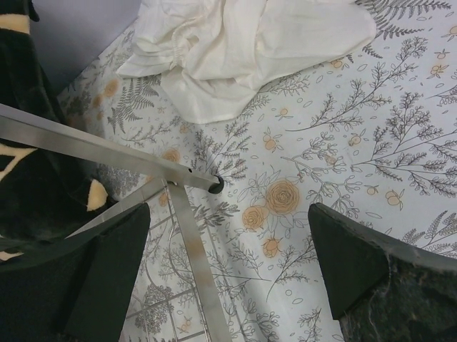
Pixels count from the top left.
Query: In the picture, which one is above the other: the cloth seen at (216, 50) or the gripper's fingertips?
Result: the cloth seen at (216, 50)
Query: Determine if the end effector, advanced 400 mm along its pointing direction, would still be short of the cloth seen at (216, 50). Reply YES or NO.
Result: NO
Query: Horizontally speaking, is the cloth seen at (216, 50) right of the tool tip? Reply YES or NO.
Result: NO
